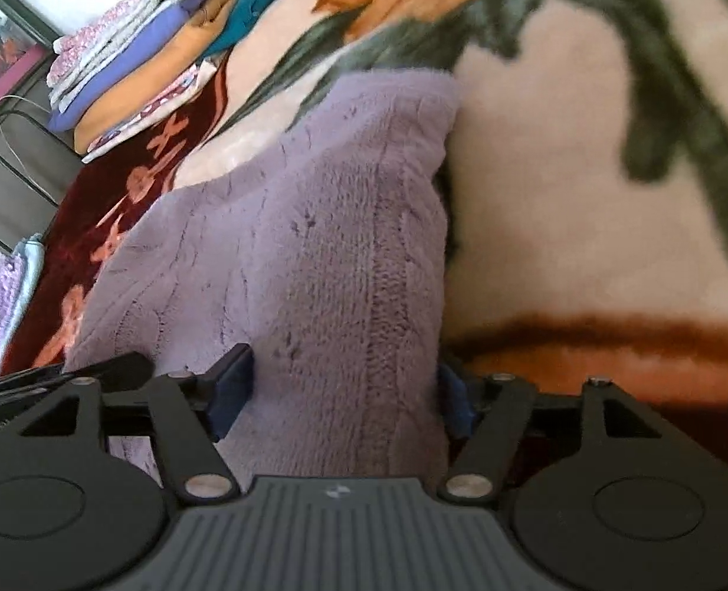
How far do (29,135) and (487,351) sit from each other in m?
1.044

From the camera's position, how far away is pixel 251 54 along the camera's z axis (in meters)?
0.597

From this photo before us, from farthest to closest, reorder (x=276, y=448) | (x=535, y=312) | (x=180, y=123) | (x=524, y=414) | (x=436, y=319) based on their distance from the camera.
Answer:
(x=180, y=123) > (x=535, y=312) > (x=436, y=319) > (x=276, y=448) > (x=524, y=414)

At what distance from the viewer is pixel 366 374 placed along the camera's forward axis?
12.9cm

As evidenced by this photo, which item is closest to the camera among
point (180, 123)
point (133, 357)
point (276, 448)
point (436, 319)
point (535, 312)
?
point (276, 448)

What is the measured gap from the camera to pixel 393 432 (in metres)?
0.120

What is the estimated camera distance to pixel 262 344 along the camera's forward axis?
14.7 centimetres

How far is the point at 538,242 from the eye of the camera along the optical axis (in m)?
0.175

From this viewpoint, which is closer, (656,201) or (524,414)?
(524,414)

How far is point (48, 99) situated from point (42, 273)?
497 mm

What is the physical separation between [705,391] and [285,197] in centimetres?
18.2

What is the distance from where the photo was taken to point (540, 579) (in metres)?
0.041

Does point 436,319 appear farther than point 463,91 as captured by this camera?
No

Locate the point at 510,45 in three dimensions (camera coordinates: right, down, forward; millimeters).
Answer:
(95, -154, 235)

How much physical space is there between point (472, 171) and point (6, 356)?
2.268 ft

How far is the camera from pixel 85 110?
72.3 cm

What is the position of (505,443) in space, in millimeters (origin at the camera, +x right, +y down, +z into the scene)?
(25, 26, 72)

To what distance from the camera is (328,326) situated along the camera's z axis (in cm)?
13.9

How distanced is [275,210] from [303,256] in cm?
3.1

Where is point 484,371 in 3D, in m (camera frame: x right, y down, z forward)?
(0.048, 0.031, 0.170)

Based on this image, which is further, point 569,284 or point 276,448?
point 569,284

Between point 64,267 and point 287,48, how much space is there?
47.5cm

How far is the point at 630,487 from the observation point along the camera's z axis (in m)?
0.054
